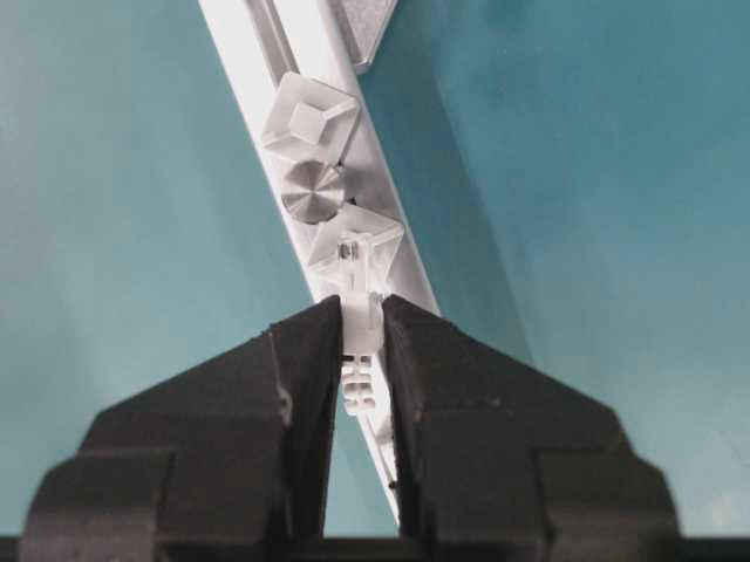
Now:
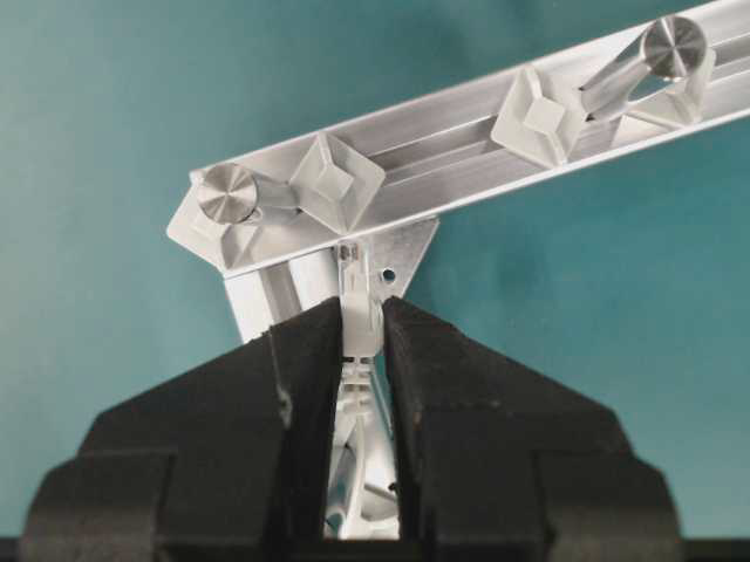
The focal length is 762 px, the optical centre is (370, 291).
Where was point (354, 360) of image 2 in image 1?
moved
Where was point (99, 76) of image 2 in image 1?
out of view
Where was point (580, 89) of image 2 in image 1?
out of view
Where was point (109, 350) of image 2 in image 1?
[73, 115]
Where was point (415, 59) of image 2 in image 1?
out of view
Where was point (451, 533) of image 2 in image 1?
on the gripper
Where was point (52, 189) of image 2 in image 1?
out of view
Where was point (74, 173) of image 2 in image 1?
out of view
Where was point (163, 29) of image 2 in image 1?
out of view
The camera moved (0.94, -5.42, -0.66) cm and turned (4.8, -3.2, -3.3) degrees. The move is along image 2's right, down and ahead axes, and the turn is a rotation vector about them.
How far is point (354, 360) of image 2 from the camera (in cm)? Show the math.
In image 1: it moved, so can't triangulate
Depth ≈ 16.3 cm
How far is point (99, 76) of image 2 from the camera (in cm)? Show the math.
In image 1: out of view, so can't triangulate
Depth ≈ 22.9 cm
